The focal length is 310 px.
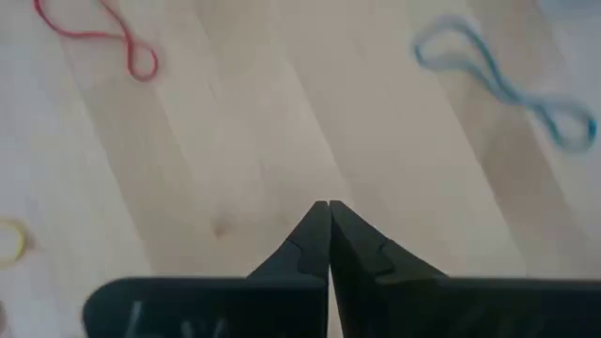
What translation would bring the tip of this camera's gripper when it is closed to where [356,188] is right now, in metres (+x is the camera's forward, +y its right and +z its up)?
(0.100, 0.029, 0.006)

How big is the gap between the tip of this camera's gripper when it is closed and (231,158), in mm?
116

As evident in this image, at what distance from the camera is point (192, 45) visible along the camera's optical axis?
0.691ft

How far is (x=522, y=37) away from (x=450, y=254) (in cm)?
16.8

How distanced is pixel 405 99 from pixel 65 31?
0.24 metres

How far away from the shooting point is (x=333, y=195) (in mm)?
209

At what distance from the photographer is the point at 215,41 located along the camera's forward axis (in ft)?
0.69

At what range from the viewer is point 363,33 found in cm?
21.7

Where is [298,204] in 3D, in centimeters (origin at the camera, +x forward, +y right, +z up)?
(20.7, 0.0, -2.3)

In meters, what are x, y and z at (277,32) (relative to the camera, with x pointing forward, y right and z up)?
(0.214, -0.015, 0.097)

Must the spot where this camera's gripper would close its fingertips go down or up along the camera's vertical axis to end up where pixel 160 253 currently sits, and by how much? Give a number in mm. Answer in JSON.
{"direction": "down", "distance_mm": 37}

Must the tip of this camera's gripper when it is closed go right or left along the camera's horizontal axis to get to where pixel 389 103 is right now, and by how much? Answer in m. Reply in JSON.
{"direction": "right", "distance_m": 0.054}

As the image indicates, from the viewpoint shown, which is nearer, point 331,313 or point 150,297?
point 150,297

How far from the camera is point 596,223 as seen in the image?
0.708 ft

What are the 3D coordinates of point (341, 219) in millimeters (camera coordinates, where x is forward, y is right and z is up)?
(89, 13, -14)

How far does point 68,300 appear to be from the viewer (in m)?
0.20

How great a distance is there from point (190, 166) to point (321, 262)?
0.16 m

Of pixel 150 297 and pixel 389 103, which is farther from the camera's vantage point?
pixel 389 103

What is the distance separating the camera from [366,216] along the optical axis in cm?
20.9

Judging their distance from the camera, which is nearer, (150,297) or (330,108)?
(150,297)

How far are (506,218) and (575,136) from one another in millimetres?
80

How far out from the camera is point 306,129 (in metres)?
0.21

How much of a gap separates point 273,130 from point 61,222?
15.3 cm

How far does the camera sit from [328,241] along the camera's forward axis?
74 millimetres

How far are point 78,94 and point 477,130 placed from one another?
0.28m
